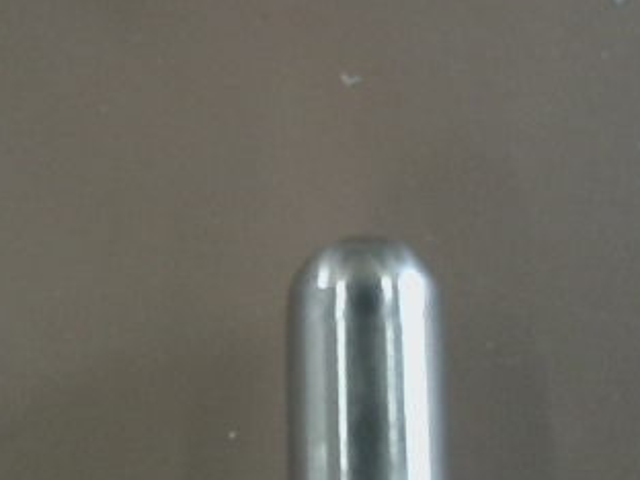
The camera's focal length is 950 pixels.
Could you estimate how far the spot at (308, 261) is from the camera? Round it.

17 cm

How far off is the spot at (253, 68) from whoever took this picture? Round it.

17 cm

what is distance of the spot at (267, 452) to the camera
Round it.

17 cm

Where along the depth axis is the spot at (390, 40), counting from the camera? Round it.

17 cm

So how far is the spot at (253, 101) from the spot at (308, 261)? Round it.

3 cm

